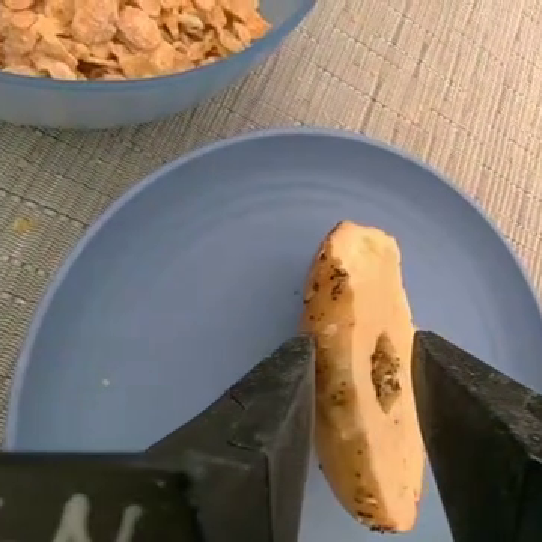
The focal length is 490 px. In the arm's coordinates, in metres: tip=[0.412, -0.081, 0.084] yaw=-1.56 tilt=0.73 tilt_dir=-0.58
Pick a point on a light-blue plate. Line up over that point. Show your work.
Light-blue plate: at (167, 286)
Spot straight below the gripper: (353, 362)
Offset right in the picture ≈ -0.035 m
Offset up in the picture ≈ 0.028 m
Picture right, in the arm's axes = (cos(yaw), sin(yaw)) = (cos(-1.56), sin(-1.56)) = (0.011, -1.000)
Picture up, in the arm's axes = (-sin(yaw), cos(yaw)) = (1.000, 0.011)
Move = offset right · picture right + offset up · picture up = -0.035 · (0.011, -1.000) + 0.028 · (1.000, 0.011) = (0.028, 0.035) m
Goal = tip + move = (0.412, -0.081) + (0.028, 0.035) = (0.440, -0.046) m
Length of the move = √(0.028² + 0.035²) = 0.045 m
Lined up before moving (within 0.02 m)? 0.045 ≥ 0.02, so no
